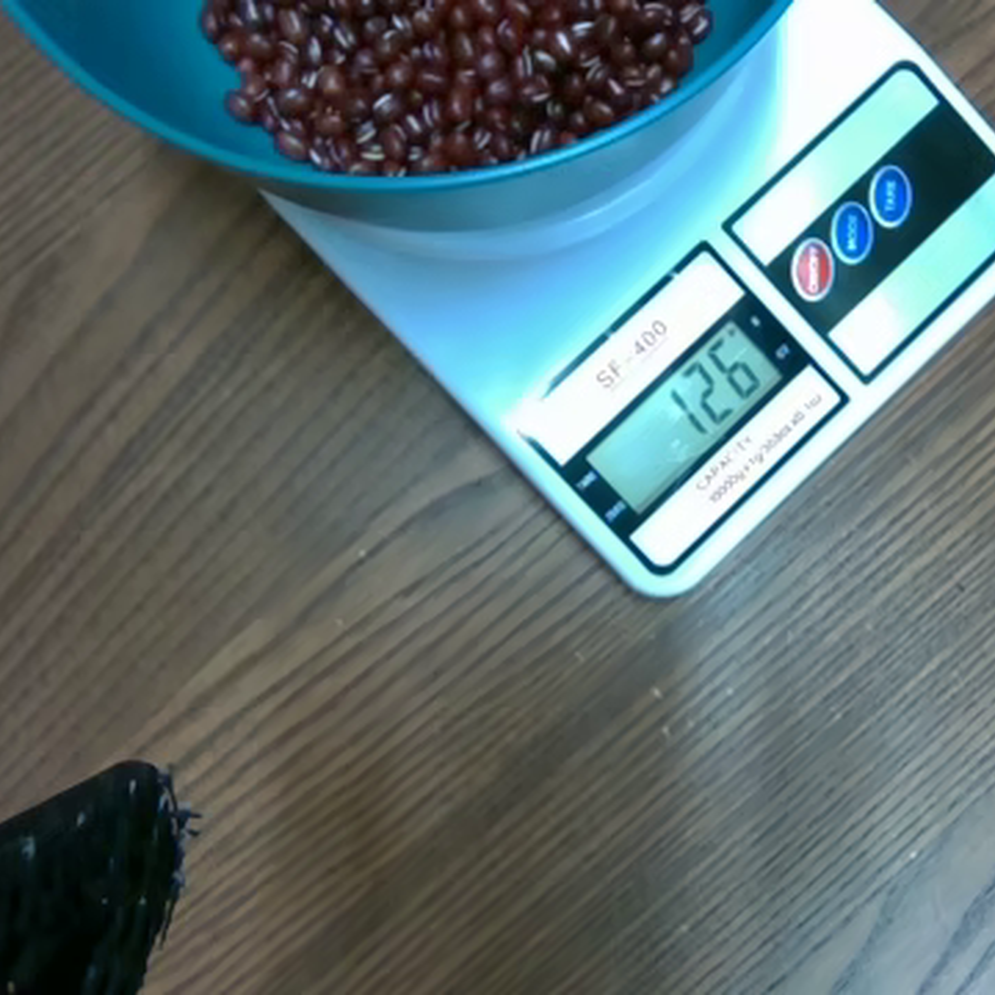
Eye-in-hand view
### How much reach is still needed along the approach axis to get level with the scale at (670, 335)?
15.1 centimeters.

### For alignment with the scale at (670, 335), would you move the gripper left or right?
Hmm, right.

